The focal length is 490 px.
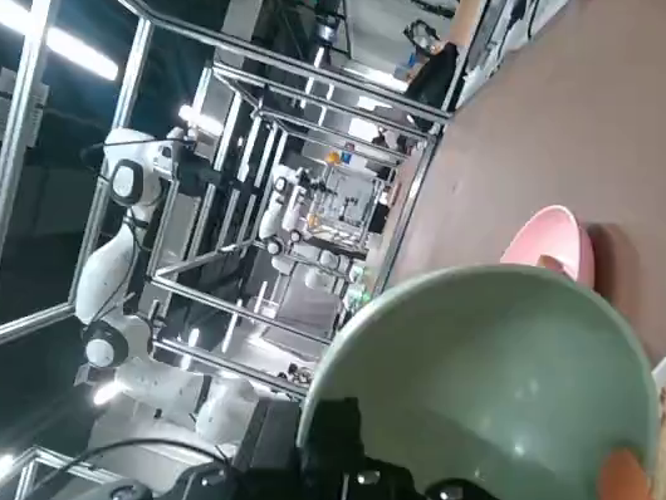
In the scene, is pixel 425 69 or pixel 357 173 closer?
pixel 425 69

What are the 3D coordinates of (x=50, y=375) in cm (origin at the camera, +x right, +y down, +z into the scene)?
(-257.8, 114.5, 438.8)

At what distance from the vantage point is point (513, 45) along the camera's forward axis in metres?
1.016

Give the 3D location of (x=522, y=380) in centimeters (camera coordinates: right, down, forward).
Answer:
(6.6, 4.5, 16.6)

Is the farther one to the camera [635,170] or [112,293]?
[112,293]

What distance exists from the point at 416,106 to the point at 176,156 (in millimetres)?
1024

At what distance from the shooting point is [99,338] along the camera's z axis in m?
1.135

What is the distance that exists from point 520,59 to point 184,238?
3.467 meters

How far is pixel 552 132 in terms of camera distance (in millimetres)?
585

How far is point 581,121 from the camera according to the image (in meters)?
0.506

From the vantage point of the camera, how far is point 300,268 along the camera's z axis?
3557 mm

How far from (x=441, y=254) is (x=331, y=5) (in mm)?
5635

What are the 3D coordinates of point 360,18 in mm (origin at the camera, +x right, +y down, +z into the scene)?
(319, -2726, 5818)

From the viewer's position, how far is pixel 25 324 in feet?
5.261

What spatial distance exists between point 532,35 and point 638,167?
632 mm

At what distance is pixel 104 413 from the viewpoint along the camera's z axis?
512.7cm

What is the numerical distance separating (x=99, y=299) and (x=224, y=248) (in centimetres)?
303.8

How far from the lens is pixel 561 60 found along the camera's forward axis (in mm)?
656

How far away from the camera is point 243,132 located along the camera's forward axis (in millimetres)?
4405

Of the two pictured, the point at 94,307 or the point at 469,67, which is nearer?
the point at 94,307

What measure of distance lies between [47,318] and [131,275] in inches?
27.76

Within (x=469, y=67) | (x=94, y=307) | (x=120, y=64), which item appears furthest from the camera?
(x=120, y=64)

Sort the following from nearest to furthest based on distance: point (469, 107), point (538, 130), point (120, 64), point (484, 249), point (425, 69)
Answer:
point (538, 130), point (484, 249), point (469, 107), point (425, 69), point (120, 64)
